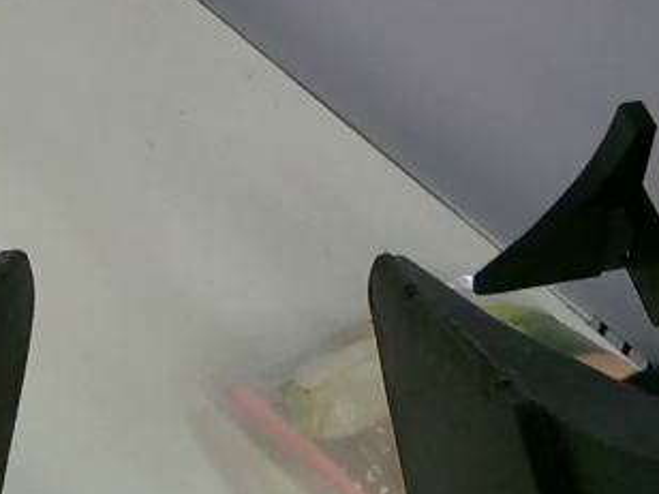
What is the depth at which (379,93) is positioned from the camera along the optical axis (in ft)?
3.138

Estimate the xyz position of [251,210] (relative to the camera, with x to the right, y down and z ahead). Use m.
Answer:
(-0.071, -0.033, 0.753)

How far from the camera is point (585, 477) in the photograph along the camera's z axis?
2.86 inches

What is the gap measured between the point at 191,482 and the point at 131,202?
240 mm

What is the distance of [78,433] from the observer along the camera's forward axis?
549 mm

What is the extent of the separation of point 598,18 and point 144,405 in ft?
1.813

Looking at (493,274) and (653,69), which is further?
(653,69)

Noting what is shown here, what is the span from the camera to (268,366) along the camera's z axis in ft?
2.166

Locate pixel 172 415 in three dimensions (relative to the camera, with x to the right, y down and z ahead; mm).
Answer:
(-112, 119, 594)

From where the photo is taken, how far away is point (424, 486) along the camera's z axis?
4.84 inches

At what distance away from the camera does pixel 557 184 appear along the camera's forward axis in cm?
91.5

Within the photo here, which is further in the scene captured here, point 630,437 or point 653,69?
point 653,69

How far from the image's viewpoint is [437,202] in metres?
0.896

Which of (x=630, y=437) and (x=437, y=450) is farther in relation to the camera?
(x=437, y=450)

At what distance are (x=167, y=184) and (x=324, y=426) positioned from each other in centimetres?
25.3

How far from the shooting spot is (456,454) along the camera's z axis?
0.353ft

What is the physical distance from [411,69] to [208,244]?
13.79 inches

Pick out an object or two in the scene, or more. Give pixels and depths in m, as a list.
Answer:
- bag [354,420]: 0.634 m
